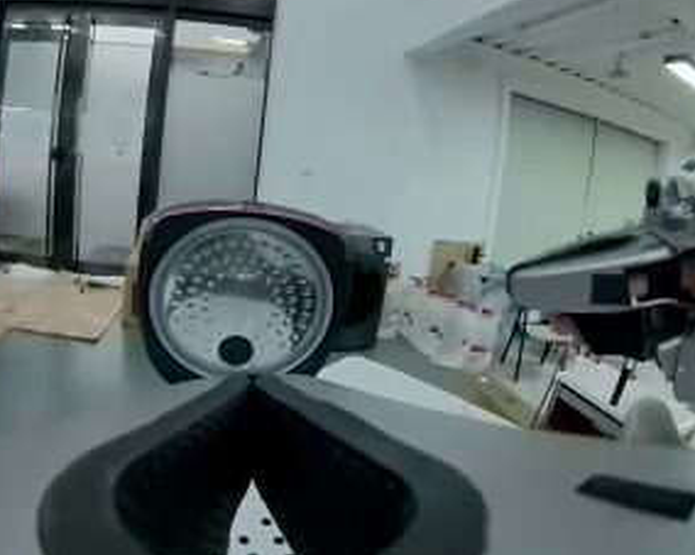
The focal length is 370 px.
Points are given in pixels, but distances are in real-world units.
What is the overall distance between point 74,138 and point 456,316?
3.405 meters

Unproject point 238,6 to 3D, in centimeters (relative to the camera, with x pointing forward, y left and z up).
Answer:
(248.2, 82.9, 228.8)

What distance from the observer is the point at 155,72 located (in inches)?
96.92

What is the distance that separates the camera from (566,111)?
12.600 feet

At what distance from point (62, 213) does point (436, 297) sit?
3.207 meters

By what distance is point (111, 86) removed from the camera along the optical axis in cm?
236.9

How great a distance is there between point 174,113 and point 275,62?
0.974 meters

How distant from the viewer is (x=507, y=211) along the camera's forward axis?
12.653 ft

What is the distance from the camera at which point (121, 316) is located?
236.7 centimetres

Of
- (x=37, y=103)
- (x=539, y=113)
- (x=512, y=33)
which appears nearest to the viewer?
(x=37, y=103)

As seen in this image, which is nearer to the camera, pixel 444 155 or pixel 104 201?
pixel 104 201

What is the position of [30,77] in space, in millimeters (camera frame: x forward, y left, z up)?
(2054, 2631, 1622)

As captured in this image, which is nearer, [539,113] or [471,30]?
[471,30]

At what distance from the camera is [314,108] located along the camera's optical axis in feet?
9.347

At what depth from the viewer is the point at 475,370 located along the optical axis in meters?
2.937

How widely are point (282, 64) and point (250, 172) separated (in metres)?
0.976

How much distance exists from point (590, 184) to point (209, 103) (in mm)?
4456

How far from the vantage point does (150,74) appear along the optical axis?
96.68 inches

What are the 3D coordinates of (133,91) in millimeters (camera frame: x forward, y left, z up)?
(2453, 1749, 1525)

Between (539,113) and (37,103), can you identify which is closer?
(37,103)

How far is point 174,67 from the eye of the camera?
2527 mm

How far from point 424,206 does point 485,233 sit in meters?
0.791

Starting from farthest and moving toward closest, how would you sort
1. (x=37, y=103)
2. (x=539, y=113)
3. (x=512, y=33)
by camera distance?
(x=539, y=113)
(x=512, y=33)
(x=37, y=103)
